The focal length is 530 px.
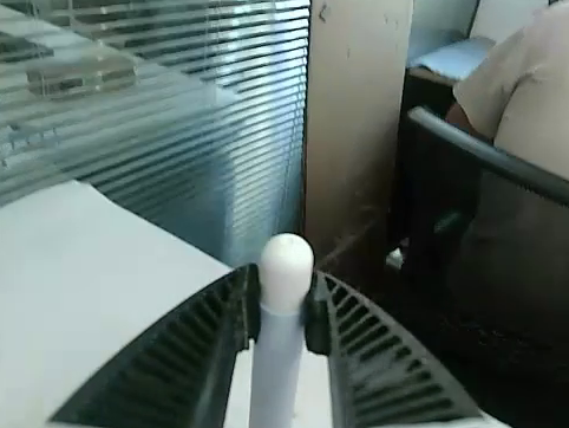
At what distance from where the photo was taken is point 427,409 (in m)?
0.09

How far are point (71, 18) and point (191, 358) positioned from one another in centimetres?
73.7

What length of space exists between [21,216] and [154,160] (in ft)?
0.99

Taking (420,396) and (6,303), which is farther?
(6,303)

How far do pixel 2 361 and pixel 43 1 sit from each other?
449mm

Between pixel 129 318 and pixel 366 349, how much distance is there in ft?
1.58

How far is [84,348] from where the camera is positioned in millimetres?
513

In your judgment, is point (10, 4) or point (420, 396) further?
point (10, 4)

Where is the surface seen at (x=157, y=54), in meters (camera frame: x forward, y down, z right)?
(0.860, -0.258, -0.206)

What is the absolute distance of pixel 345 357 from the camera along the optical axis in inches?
4.05

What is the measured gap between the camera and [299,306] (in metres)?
0.14

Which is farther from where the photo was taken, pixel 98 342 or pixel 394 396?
pixel 98 342

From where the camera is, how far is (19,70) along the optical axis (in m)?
0.69

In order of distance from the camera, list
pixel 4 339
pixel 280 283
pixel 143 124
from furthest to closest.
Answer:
pixel 143 124
pixel 4 339
pixel 280 283

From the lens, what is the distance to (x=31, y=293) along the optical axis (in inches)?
22.14

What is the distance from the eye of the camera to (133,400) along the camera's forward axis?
9.1 centimetres

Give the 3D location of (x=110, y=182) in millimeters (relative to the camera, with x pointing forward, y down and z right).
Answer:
(875, -51, -285)

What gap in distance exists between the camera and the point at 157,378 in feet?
0.31

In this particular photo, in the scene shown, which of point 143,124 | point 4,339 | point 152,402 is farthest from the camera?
point 143,124

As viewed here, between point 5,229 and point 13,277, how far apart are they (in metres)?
0.09

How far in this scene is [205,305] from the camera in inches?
4.56

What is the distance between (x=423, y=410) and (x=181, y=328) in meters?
0.05

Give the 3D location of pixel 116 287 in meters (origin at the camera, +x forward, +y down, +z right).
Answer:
(0.580, 0.079, -0.181)
